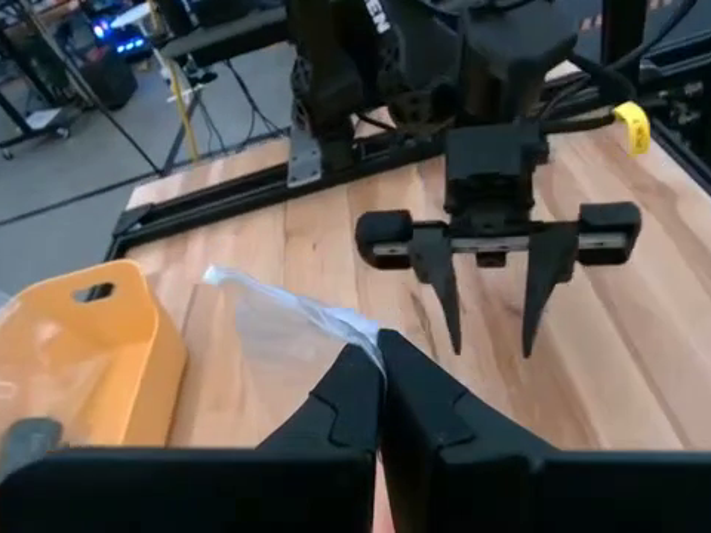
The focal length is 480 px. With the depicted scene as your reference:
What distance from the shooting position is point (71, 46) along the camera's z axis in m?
3.825

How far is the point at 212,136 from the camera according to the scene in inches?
115.47

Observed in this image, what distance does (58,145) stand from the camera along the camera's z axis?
375.1cm

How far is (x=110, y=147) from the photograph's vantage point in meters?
3.399

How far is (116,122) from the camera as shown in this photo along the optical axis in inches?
143.62

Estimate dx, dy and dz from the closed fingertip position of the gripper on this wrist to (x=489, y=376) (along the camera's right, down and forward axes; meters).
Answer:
(0.111, 0.076, 0.314)

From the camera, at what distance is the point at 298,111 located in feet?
2.070

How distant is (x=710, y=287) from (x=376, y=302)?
300 mm

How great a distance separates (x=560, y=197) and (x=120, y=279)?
0.498 metres

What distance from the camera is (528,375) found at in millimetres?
415

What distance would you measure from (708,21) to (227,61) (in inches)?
34.59

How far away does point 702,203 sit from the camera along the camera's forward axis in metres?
0.488

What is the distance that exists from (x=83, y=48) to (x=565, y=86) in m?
4.299

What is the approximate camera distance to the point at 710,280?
1.402ft

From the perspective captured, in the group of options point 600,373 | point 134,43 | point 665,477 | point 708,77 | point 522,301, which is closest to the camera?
point 665,477

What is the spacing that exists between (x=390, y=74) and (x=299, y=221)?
11.40 inches

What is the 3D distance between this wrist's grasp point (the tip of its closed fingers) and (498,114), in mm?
271

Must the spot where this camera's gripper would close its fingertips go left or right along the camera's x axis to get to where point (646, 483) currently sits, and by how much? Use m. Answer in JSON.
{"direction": "right", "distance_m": 0.016}

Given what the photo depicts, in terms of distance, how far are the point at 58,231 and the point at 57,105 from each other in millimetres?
1872

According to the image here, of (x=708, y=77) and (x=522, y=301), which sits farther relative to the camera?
(x=708, y=77)

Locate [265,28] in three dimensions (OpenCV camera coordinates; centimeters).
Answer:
(-18.1, -47.6, 95.3)

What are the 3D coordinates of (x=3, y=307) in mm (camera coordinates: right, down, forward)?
(-375, 43, 489)

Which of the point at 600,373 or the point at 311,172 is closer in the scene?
the point at 600,373

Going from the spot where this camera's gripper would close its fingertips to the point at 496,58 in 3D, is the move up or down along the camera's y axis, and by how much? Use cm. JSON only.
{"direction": "up", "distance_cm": 15.0}

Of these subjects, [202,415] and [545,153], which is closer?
[545,153]

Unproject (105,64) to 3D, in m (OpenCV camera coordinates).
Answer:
(-2.017, -1.632, 3.769)

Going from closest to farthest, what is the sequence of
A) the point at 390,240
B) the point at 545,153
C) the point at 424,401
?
the point at 424,401, the point at 545,153, the point at 390,240
